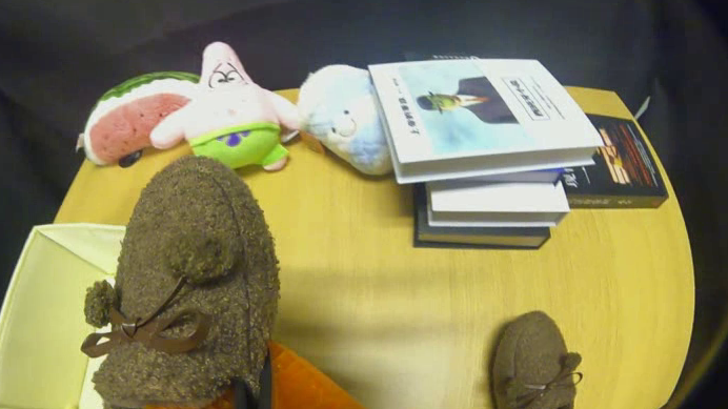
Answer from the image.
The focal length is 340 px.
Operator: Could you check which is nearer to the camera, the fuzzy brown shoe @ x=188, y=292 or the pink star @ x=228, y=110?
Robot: fuzzy brown shoe
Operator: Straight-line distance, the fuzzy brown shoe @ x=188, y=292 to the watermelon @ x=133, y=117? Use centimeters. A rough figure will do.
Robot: 51
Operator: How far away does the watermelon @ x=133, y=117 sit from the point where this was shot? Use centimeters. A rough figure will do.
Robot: 46
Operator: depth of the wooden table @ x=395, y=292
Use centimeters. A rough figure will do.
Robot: 39
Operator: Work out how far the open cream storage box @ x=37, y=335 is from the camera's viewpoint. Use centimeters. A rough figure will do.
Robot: 23
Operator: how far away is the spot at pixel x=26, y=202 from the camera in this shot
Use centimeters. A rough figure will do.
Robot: 65
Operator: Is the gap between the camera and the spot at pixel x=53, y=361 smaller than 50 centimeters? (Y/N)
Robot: Y.
